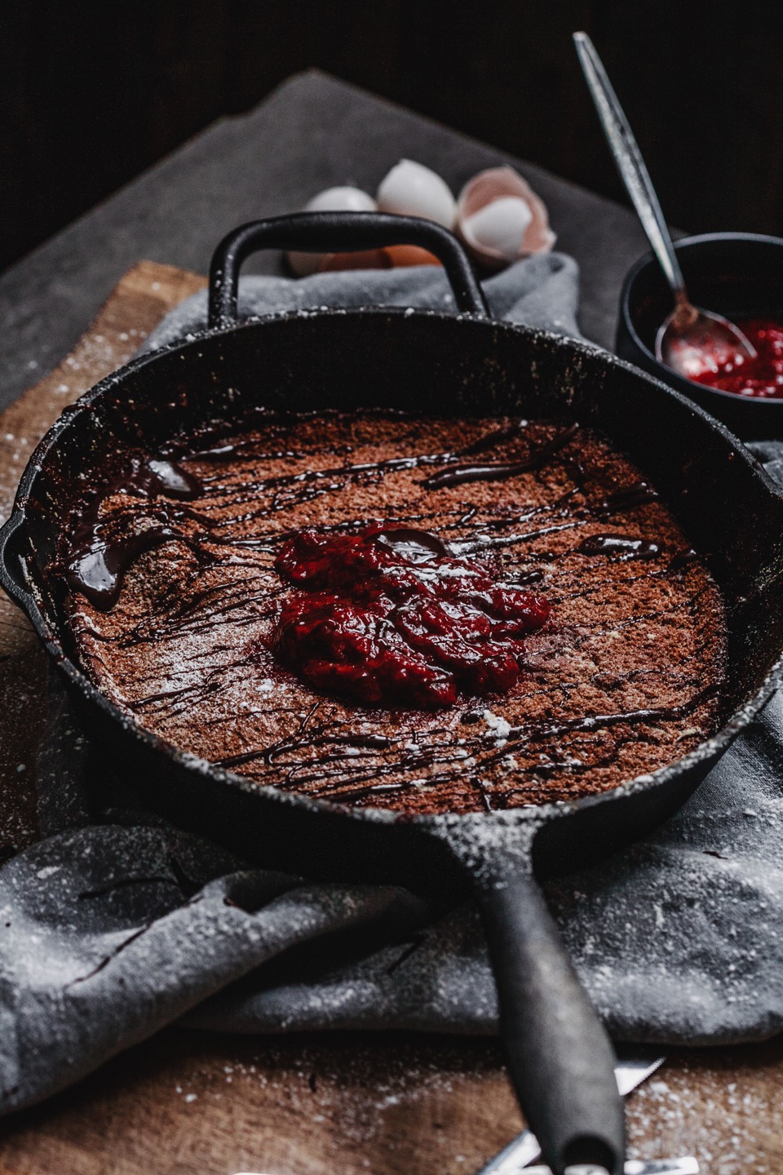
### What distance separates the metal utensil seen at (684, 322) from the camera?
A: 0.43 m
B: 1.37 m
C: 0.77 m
C

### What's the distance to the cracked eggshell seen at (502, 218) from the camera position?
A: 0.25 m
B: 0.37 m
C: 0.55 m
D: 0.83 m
D

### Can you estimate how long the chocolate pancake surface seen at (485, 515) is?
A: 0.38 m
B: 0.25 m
B

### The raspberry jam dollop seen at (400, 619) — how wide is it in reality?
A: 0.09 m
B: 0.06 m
A

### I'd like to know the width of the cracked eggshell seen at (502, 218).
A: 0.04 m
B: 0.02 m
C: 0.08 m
A

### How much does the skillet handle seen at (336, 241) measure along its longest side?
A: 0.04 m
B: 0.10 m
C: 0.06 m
B

